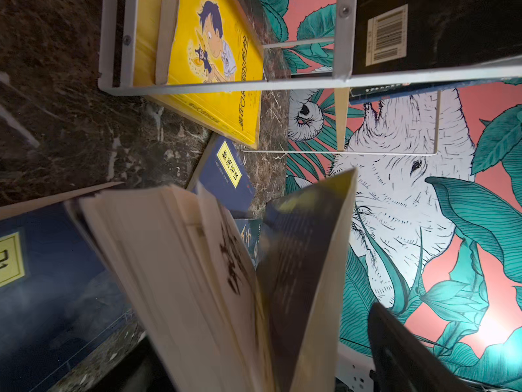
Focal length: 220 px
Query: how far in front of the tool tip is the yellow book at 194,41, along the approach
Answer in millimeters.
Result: Something like 209 millimeters.
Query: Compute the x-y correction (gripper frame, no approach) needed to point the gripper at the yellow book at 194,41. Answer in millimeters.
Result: Move the gripper 81 millimeters to the left and 114 millimeters up.
